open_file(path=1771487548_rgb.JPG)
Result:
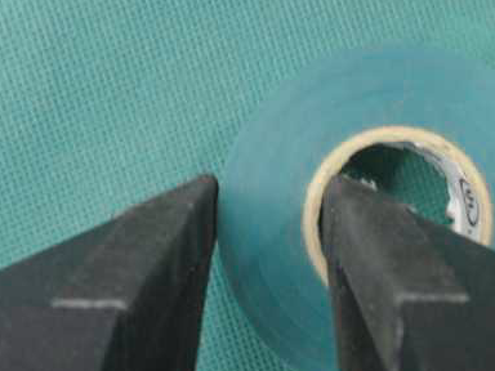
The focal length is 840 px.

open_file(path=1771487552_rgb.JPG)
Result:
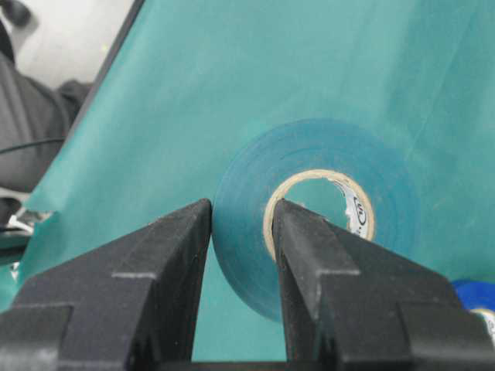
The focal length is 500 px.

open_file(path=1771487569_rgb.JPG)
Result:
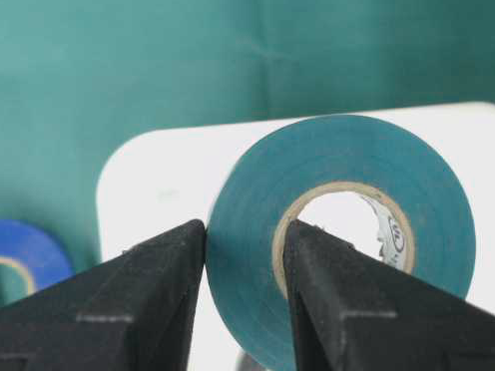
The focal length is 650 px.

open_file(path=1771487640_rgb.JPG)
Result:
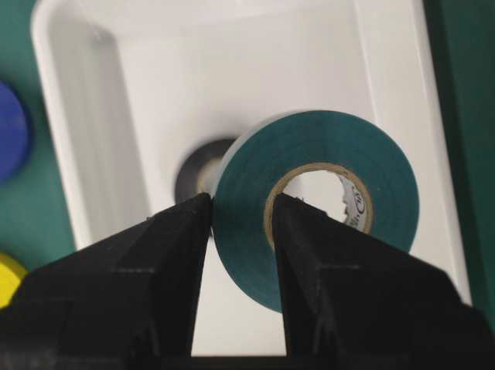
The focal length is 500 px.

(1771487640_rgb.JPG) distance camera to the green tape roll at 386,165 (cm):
15.5
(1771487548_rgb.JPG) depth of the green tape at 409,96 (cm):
15.8
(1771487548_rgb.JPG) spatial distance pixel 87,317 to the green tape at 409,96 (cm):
9.0
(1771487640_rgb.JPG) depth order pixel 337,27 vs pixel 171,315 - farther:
pixel 337,27
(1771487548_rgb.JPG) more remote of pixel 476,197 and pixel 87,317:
pixel 476,197
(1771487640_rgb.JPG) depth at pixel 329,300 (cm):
7.9
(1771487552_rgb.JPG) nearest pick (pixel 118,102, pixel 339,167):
pixel 339,167
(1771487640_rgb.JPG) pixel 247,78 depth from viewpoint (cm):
32.5
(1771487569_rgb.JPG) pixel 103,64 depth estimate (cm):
34.4
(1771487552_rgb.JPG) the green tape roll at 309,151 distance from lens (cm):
15.1
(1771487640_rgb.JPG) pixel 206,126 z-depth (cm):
32.2
